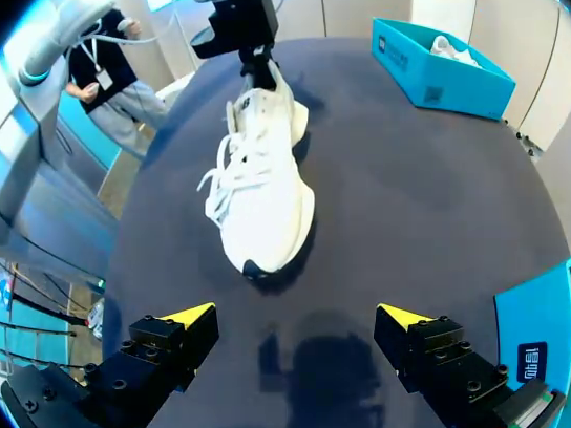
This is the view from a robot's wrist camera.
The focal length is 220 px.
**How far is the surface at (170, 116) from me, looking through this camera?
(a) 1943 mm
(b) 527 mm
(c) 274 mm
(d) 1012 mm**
(b)

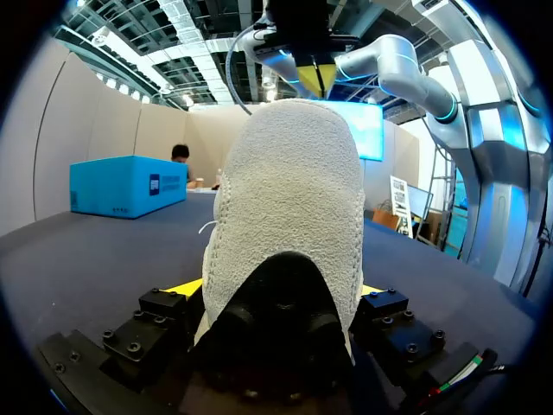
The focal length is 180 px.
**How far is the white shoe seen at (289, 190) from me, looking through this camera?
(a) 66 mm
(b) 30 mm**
(a)

